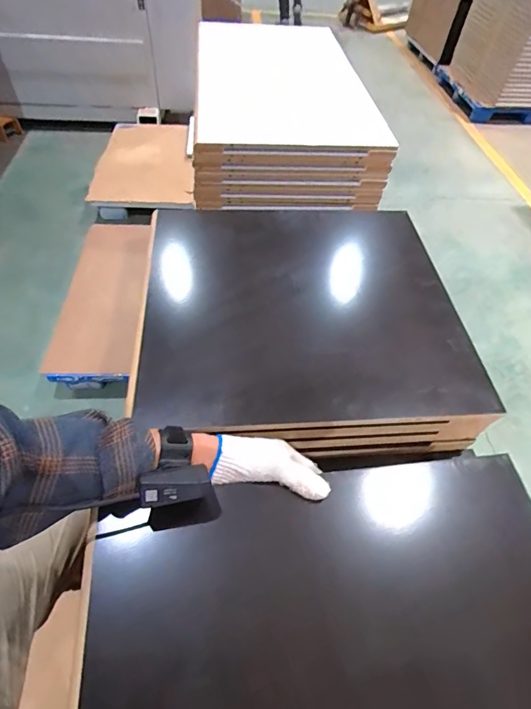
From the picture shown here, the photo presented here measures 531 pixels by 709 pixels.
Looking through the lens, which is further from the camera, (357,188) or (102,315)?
(102,315)

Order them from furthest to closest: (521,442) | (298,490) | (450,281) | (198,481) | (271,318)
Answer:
(450,281) → (521,442) → (271,318) → (298,490) → (198,481)

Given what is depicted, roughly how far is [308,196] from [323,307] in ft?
1.89

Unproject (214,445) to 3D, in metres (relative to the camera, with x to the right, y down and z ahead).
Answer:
(-0.058, 0.104, 0.464)

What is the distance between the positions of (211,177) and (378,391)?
0.74 meters

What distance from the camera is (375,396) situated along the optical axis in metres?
0.55

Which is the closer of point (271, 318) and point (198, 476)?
point (198, 476)

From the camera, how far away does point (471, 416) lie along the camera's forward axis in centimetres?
54.8

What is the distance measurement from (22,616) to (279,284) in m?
0.62

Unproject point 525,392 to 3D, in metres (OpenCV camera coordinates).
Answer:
(1.234, 0.180, 1.938)

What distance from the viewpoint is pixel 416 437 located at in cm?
59.2

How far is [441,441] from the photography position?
605mm

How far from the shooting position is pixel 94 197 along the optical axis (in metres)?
2.60

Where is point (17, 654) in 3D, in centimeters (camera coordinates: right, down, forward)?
(-34.7, 42.0, 57.1)

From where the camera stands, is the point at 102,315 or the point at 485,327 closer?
the point at 102,315

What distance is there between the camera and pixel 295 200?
109.7 cm

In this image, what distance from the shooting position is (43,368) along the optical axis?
1.68 meters

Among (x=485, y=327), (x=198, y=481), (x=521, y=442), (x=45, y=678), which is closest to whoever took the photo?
(x=198, y=481)

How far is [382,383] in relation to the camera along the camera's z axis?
1.854ft

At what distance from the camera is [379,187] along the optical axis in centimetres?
107.6

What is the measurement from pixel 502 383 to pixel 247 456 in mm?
1860

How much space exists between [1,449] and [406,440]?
0.50 m

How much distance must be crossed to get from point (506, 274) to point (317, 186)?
1.95 m
